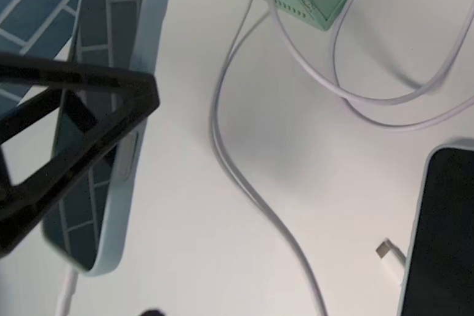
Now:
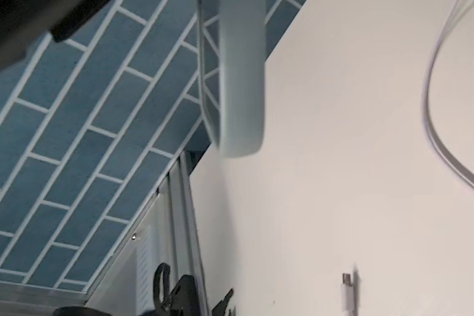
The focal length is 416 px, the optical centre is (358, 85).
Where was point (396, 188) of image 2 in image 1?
[188, 183]
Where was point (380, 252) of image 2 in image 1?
[172, 243]
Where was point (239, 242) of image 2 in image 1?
[5, 278]
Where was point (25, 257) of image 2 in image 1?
out of view
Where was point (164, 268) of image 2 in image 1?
out of view
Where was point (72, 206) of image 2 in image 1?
out of view
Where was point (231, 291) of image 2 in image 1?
out of view
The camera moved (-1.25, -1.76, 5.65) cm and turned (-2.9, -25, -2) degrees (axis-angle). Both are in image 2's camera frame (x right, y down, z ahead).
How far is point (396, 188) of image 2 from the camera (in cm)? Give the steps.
Same point in image 1: (188, 183)
Lens distortion: small, but non-square pixels can throw off triangulation
Estimated depth: about 30.3 cm
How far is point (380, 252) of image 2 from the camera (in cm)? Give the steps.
Same point in image 1: (172, 243)
Lens distortion: small, but non-square pixels can throw off triangulation
Estimated depth: about 29.1 cm
